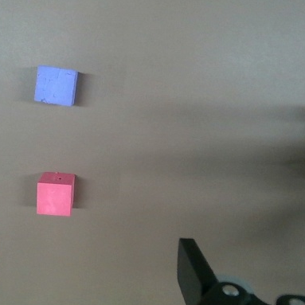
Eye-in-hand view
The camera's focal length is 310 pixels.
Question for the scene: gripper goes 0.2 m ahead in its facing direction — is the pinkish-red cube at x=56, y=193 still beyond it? Yes
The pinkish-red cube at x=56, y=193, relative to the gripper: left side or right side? left
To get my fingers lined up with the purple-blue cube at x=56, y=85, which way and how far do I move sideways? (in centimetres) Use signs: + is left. +7.1
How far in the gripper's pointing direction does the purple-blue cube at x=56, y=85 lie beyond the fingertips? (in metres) 0.350
